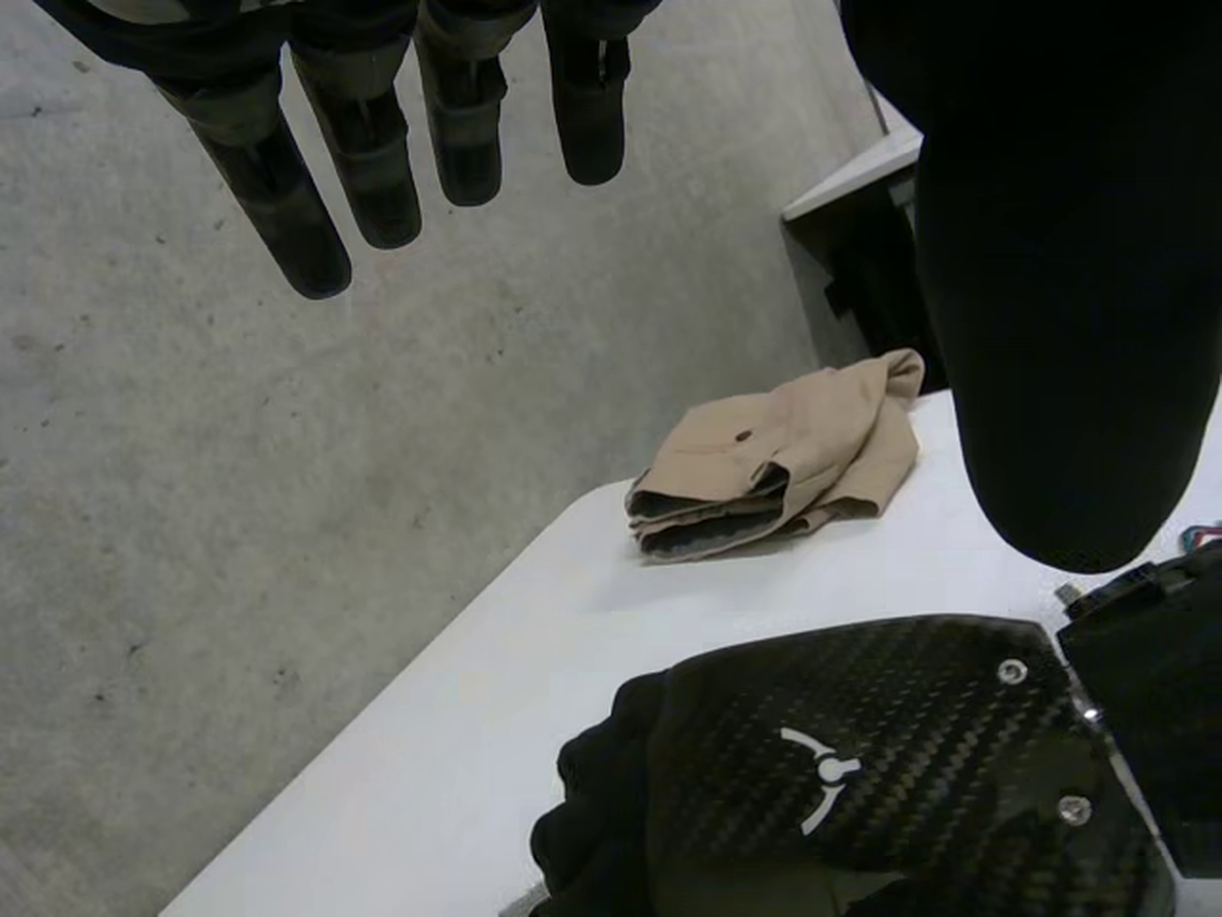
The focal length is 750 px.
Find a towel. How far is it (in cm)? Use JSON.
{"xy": [799, 457], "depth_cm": 54.1}
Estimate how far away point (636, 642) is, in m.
0.548
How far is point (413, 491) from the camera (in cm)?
78.8
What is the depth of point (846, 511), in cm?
56.1
